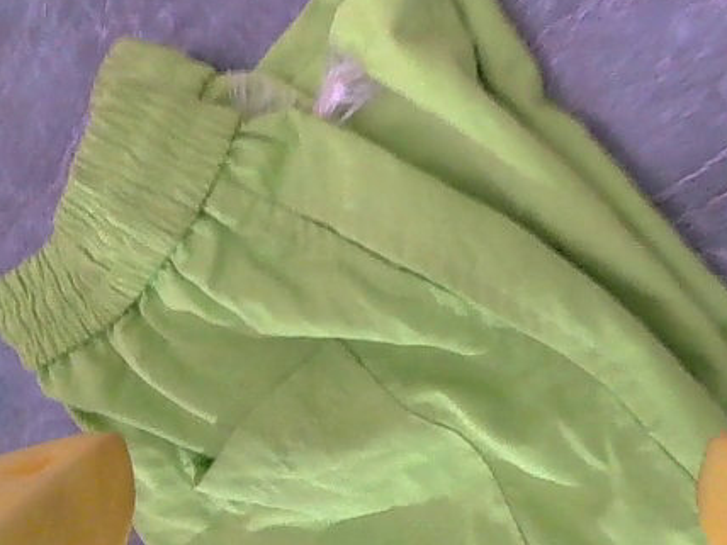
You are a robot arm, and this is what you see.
So which is further, the spot at pixel (x=418, y=367) or the spot at pixel (x=617, y=230)? Use a full sentence. -> Between the spot at pixel (x=617, y=230) and the spot at pixel (x=418, y=367), the one that lies farther from the camera is the spot at pixel (x=418, y=367).
So which is further, the spot at pixel (x=148, y=277) or the spot at pixel (x=459, y=43)? Use a full sentence. -> Between the spot at pixel (x=459, y=43) and the spot at pixel (x=148, y=277), the one that lies farther from the camera is the spot at pixel (x=148, y=277).
So which is further, the spot at pixel (x=252, y=112) or the spot at pixel (x=508, y=233)? Use a full sentence. -> Between the spot at pixel (x=508, y=233) and the spot at pixel (x=252, y=112), the one that lies farther from the camera is the spot at pixel (x=252, y=112).
Please tell me the depth of the spot at pixel (x=719, y=145) as seen from the camera. Roughly is fine. Use a full sentence. -> The distance between the camera and the spot at pixel (x=719, y=145) comes out to 183 mm.
Next, the distance between the spot at pixel (x=617, y=230) and the spot at pixel (x=418, y=367). Roughly is fine. Use a full sentence. -> Measured in 3D, the distance from the spot at pixel (x=617, y=230) to the spot at pixel (x=418, y=367) is 85 mm.
What is the Euclidean distance between the spot at pixel (x=148, y=277) and the spot at pixel (x=508, y=233)? Roughly is fine. Use a full sentence. -> The segment joining the spot at pixel (x=148, y=277) and the spot at pixel (x=508, y=233) has a length of 154 mm.
